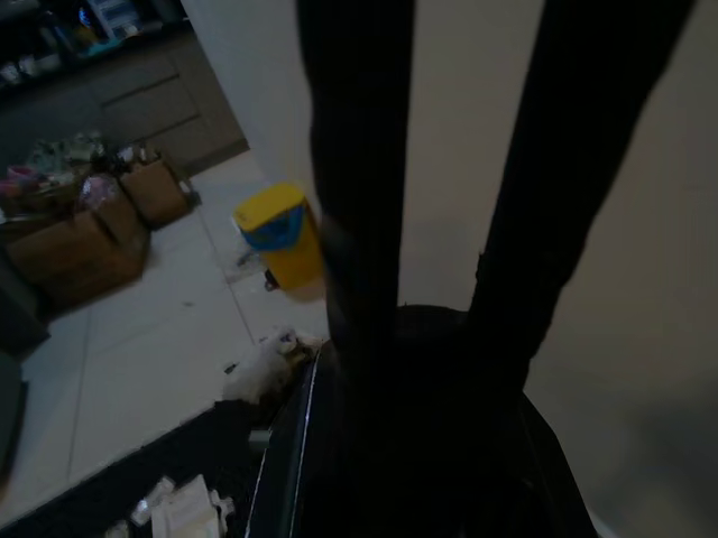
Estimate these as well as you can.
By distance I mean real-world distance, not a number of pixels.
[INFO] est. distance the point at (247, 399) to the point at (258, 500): 100.4 centimetres
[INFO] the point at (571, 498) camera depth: 6.8 centimetres
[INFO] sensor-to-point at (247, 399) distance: 100.6 centimetres
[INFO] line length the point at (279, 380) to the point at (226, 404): 16.3 centimetres
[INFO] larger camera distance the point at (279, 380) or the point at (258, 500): the point at (279, 380)
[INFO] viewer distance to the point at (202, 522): 85.4 centimetres
